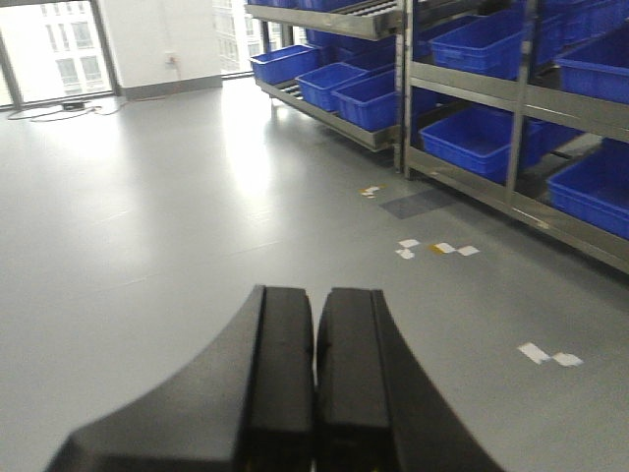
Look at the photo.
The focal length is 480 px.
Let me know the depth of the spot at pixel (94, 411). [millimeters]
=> 1305
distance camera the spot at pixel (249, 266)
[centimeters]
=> 193.6
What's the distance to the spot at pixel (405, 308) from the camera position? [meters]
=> 1.608
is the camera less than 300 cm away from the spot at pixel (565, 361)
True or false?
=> True.
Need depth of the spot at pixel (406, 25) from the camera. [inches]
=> 80.9
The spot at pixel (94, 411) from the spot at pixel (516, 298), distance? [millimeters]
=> 1325
